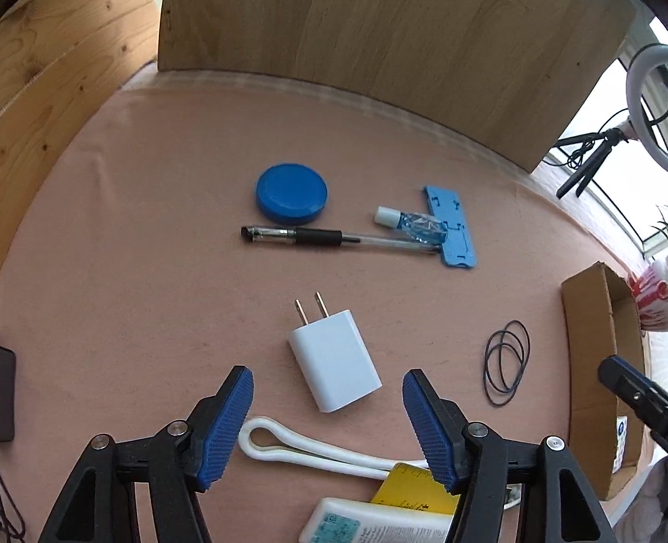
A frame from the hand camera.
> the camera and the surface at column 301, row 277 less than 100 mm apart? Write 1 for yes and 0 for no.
0
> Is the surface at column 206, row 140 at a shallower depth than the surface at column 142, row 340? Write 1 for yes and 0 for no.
0
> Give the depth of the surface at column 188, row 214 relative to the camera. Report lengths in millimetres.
181
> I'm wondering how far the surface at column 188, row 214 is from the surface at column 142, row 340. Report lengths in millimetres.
91
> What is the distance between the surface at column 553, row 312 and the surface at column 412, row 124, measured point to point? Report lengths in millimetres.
267
